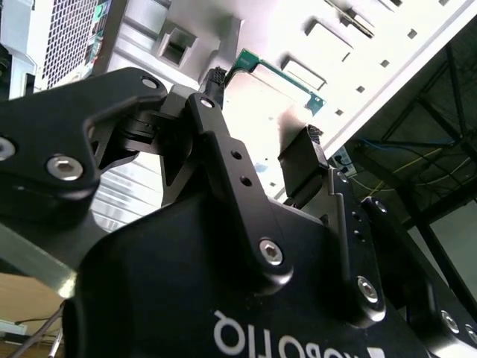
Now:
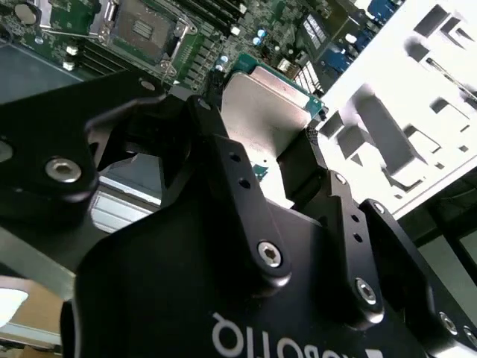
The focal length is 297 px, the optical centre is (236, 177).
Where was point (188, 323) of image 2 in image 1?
on the gripper
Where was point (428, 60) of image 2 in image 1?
out of view
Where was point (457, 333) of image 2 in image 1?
on the gripper
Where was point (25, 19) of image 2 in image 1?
out of view
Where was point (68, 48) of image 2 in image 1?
out of view
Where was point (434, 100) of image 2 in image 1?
[304, 21]
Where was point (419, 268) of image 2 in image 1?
on the gripper
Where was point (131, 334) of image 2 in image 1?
on the gripper
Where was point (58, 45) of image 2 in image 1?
out of view
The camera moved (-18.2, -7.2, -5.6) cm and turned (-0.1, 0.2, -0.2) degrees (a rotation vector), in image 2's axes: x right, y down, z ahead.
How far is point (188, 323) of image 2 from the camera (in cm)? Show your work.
In image 1: it moves with the camera, so can't triangulate
Depth ≈ 5.7 cm
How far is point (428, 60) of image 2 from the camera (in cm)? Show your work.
In image 1: out of view, so can't triangulate
Depth ≈ 33.8 cm
